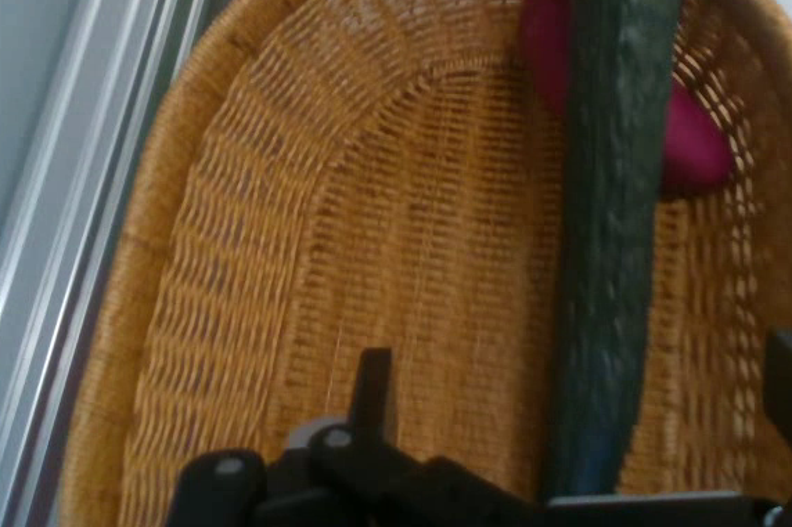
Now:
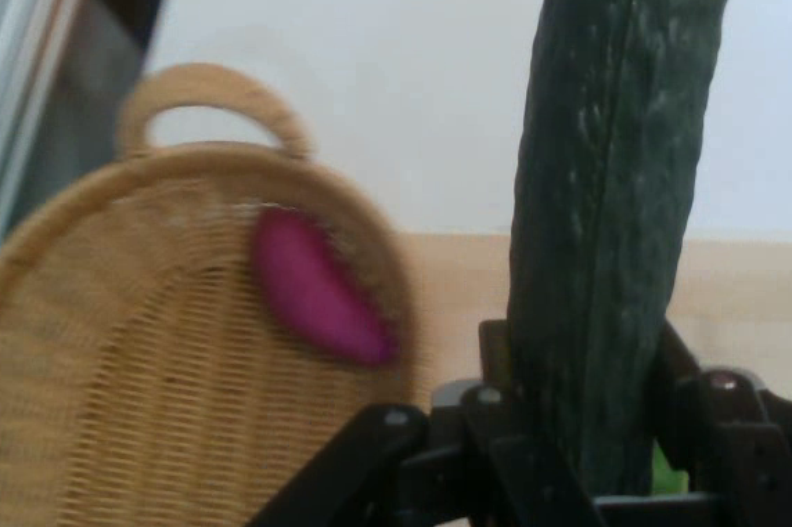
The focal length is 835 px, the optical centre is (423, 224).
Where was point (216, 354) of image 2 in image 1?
[472, 177]
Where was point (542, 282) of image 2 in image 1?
moved
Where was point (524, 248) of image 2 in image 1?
moved
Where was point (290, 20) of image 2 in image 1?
out of view
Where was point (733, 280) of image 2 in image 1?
out of view
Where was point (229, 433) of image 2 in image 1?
[495, 273]
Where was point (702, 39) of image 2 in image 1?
moved
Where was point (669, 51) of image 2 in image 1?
moved
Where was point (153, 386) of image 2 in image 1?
[393, 216]
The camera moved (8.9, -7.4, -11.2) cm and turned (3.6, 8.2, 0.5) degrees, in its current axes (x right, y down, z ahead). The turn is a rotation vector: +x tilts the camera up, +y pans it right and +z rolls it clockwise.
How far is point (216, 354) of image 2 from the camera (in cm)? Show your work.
In image 1: (472, 177)
Lens distortion: small
Without the rotation = (472, 177) rotated by (-3.6, -8.2, -0.5) degrees = (352, 230)
Shift in x = 352 − 216 = 136 px
Pixels from centre = 352 − 423 = -71 px
Depth = (focal length × move right − pixels from centre × move ahead) ÷ shift = (835 × 8.9 − (-71) × (-11.2)) ÷ 136 = (7431.5 − 795.2) ÷ 136 = 6636.3 ÷ 136 = 48.8 cm
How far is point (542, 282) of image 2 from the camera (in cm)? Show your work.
In image 1: it moved, so can't triangulate
Estimated depth ≈ 15.1 cm
